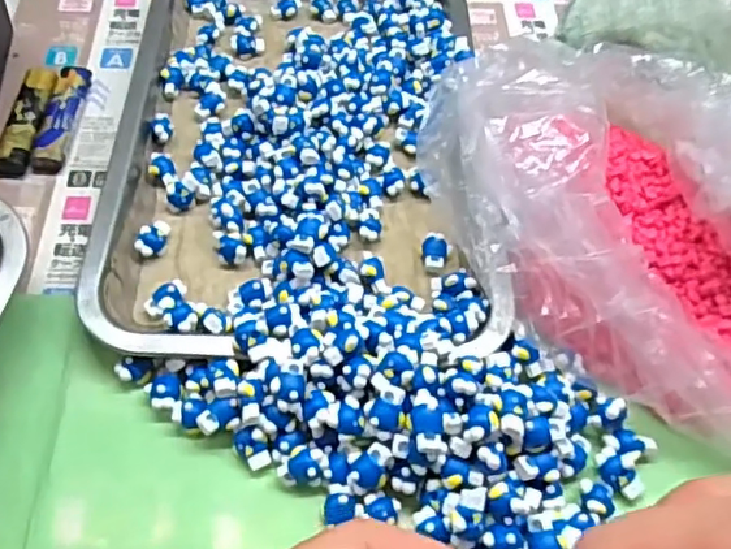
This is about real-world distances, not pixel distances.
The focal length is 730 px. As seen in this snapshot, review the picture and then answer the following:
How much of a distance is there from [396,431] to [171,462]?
0.10 m

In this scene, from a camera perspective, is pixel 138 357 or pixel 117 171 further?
pixel 117 171

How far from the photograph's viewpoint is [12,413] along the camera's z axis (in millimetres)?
319

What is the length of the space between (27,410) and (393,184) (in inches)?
8.73

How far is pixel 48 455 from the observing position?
31.3 centimetres

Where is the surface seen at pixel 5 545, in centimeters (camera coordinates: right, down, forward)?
(-14.5, 11.0, 29.0)

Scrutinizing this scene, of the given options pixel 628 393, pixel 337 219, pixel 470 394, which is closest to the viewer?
pixel 470 394

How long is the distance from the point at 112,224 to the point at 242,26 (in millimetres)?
183

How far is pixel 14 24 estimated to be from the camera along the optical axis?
0.47 metres

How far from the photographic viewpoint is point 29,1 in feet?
1.59

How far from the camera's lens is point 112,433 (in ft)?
1.06

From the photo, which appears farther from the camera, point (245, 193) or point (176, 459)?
point (245, 193)

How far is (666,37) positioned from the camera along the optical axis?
473 mm

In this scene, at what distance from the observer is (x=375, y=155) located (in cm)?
42.1

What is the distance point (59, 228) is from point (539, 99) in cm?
25.5

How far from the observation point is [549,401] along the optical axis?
1.065 feet

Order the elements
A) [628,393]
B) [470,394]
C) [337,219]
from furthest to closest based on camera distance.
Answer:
[337,219] → [628,393] → [470,394]

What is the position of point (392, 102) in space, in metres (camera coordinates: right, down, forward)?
(0.016, -0.105, 0.442)

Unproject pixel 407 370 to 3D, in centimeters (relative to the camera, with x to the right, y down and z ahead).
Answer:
(1.8, 4.1, 31.7)

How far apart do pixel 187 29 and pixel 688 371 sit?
365 mm

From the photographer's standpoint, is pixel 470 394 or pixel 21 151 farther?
pixel 21 151

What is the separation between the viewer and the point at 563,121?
33.3 cm

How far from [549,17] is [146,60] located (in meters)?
0.29
